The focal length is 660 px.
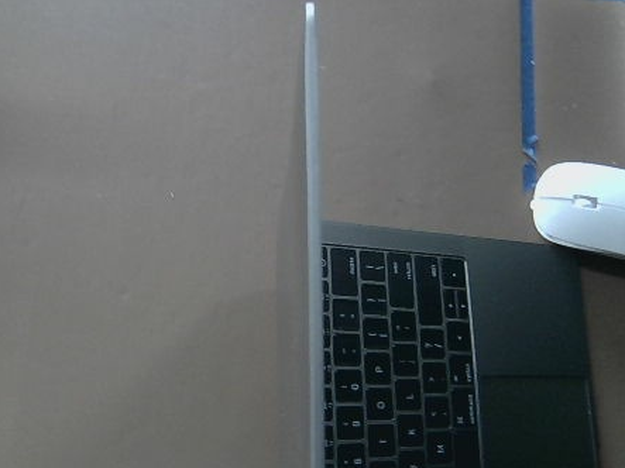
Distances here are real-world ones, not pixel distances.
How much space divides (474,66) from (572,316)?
18.4cm

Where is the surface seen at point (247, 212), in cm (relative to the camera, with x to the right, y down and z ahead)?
(-4.2, -1.4, 42.6)

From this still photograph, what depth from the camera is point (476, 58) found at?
1.564 ft

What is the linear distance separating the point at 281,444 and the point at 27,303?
177 millimetres

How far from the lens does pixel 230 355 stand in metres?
0.40

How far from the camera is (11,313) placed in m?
0.39

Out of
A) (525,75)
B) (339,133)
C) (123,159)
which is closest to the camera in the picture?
(123,159)

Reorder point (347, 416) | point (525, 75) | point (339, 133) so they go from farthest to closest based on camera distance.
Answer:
point (525, 75), point (339, 133), point (347, 416)

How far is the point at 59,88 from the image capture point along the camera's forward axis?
426mm

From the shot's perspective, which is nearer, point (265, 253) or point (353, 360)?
point (353, 360)

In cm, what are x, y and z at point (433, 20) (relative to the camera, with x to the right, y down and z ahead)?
(8.6, -15.2, 48.0)

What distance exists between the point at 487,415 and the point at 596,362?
0.289ft

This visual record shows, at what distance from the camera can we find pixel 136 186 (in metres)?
0.42

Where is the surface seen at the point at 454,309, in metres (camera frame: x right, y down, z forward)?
(0.087, 0.046, 0.407)

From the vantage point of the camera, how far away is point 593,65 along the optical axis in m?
0.49

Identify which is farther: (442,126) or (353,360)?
(442,126)

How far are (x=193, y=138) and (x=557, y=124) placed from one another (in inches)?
9.95

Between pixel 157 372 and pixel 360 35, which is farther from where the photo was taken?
pixel 360 35

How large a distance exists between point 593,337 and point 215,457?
0.25 metres

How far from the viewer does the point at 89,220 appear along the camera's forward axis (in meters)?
0.41

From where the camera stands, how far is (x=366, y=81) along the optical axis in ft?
1.51

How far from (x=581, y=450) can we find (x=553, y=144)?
20.3cm

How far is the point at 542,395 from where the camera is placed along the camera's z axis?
414mm
